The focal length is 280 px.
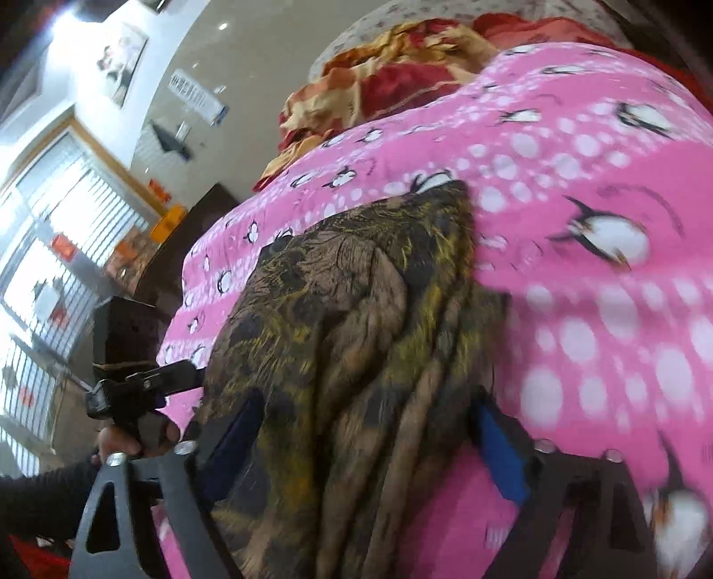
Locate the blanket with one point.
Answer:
[602, 223]

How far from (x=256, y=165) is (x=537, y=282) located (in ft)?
5.909

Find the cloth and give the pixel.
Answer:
(348,290)

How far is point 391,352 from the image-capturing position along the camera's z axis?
0.414 ft

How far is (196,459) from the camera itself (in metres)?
0.062

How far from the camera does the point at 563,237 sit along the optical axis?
4.31 inches

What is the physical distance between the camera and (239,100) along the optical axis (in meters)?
1.067

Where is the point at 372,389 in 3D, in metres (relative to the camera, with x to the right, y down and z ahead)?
(0.006, 0.032, 0.114)

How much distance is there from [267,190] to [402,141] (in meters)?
0.297

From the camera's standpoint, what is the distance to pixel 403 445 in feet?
0.304

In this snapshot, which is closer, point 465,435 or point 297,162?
point 465,435

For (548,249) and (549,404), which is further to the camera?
(548,249)

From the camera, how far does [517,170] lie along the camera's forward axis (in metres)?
0.144

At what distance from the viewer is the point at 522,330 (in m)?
0.109

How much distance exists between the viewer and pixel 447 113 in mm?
257

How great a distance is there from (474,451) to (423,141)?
0.245 m

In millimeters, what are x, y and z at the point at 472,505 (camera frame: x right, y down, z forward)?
(42, 70, 77)

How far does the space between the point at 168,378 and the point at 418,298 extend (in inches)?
6.64

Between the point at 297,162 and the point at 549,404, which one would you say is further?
the point at 297,162
